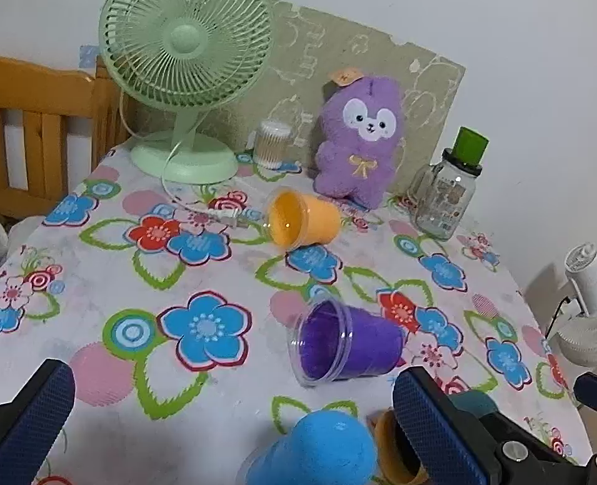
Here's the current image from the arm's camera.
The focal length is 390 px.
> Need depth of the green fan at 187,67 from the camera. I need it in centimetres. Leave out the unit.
41.2
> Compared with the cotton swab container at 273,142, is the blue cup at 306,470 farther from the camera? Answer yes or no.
no
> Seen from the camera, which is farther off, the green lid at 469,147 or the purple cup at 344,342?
green lid
